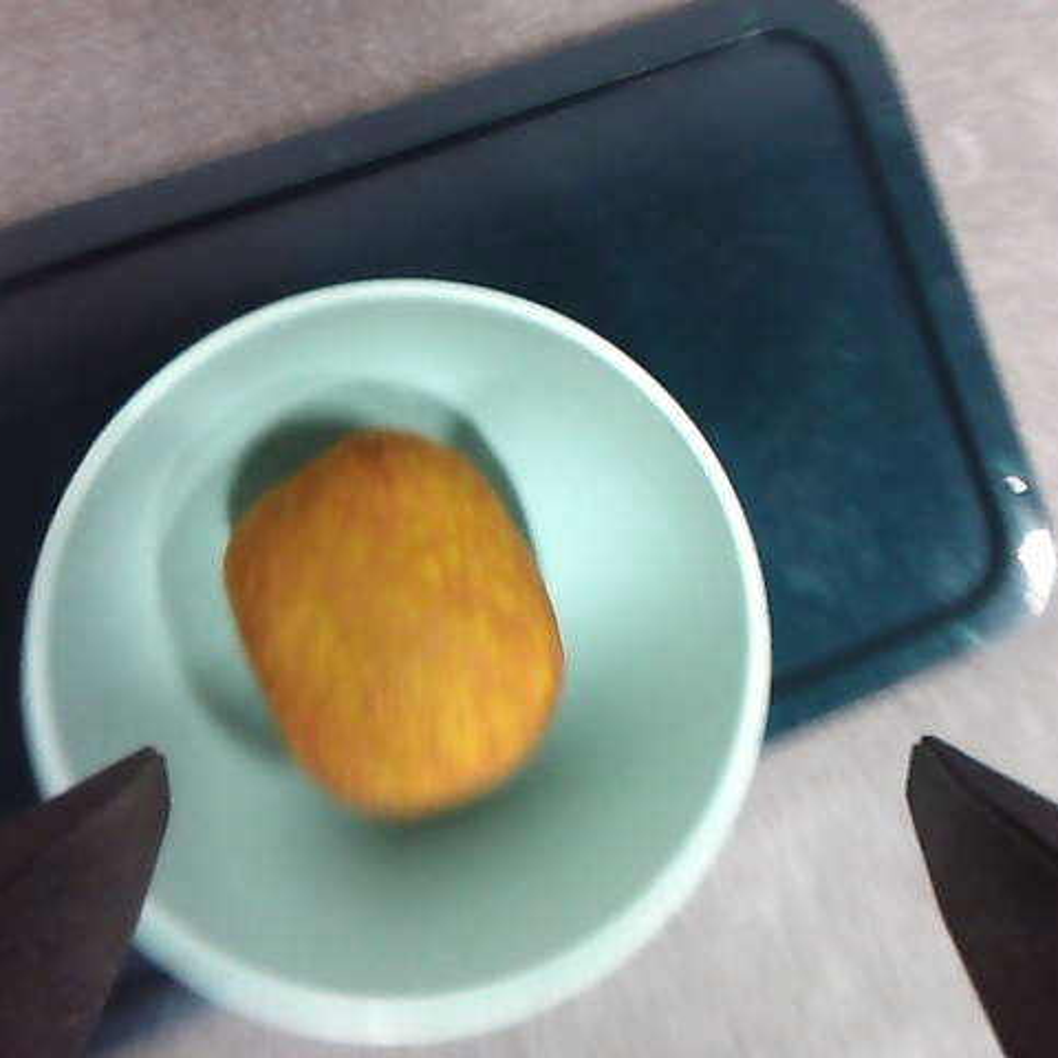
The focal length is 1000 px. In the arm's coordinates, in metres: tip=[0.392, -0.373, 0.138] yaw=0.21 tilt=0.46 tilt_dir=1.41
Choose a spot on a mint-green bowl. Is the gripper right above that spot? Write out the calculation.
Mint-green bowl: at (671, 497)
Spot straight below the gripper: (493, 716)
Offset right in the picture ~ 0.034 m
Offset up in the picture ~ 0.040 m
Picture right, in the arm's axes = (cos(yaw), sin(yaw)) = (cos(0.21), sin(0.21)) = (0.978, 0.208)
Picture up, in the arm's axes = (-sin(yaw), cos(yaw)) = (-0.208, 0.978)
Move = offset right * picture right + offset up * picture up = 0.034 * (0.978, 0.208) + 0.040 * (-0.208, 0.978) = (0.025, 0.046) m
New position = tip + move = (0.392, -0.373) + (0.025, 0.046) = (0.417, -0.327) m
Distance to move = sqrt(0.025**2 + 0.046**2) = 0.052 m
Lined up (within 0.02 m)? 0.052 >= 0.02, so no
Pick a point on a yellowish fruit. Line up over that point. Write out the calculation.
Yellowish fruit: at (395, 622)
Spot straight below the gripper: (493, 716)
Offset right in the picture ~ -0.017 m
Offset up in the picture ~ 0.017 m
Picture right, in the arm's axes = (cos(yaw), sin(yaw)) = (cos(0.21), sin(0.21)) = (0.978, 0.208)
Picture up, in the arm's axes = (-sin(yaw), cos(yaw)) = (-0.208, 0.978)
Move = offset right * picture right + offset up * picture up = -0.017 * (0.978, 0.208) + 0.017 * (-0.208, 0.978) = (-0.020, 0.013) m
New position = tip + move = (0.392, -0.373) + (-0.020, 0.013) = (0.372, -0.360) m
Distance to move = sqrt((-0.020)**2 + 0.013**2) = 0.024 m
Lined up to begin with (within 0.02 m)? 0.024 >= 0.02, so no
